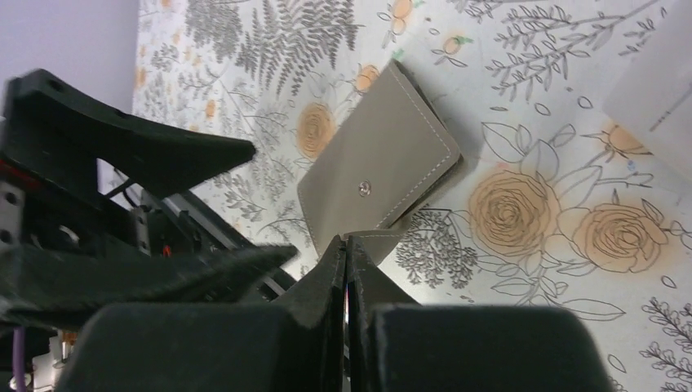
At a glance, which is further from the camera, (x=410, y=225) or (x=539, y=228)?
(x=410, y=225)

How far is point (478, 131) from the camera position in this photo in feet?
0.56

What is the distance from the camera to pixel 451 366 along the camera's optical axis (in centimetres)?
3.0

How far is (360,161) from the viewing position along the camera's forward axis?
0.20 metres

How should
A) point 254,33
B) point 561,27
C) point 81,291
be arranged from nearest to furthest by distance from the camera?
point 81,291 → point 561,27 → point 254,33

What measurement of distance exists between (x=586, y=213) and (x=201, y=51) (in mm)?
390

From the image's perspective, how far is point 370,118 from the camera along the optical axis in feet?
0.64

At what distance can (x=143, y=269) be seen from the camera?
0.479 feet

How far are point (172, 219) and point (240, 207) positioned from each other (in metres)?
0.16

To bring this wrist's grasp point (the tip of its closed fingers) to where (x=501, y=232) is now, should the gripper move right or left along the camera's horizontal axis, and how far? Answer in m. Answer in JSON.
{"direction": "right", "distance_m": 0.071}

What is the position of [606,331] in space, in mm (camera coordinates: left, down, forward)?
(-100, 51, 136)

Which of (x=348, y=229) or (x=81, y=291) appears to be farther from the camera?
(x=348, y=229)

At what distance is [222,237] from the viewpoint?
1.191ft

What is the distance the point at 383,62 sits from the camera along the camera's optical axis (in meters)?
0.21

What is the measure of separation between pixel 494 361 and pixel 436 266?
16.3 cm

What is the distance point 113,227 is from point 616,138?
263 mm

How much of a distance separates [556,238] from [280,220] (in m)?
0.20

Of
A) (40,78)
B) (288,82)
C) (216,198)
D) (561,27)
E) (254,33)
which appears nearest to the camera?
(561,27)

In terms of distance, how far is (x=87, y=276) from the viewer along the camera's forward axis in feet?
0.42

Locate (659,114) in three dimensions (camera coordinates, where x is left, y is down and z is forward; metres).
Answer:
(-0.084, -0.023, 0.095)

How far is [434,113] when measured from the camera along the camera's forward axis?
0.18 metres

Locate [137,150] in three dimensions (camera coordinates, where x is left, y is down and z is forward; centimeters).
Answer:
(12.5, -2.9, 20.7)

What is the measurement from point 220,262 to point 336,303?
0.11m

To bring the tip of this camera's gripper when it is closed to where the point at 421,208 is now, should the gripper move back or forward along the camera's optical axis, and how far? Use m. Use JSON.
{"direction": "forward", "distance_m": 0.043}

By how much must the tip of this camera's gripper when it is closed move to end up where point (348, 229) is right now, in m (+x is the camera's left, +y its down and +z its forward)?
(0.000, -0.002, 0.049)

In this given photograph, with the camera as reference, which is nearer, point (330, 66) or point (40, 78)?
point (40, 78)

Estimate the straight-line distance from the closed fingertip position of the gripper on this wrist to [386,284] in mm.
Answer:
60
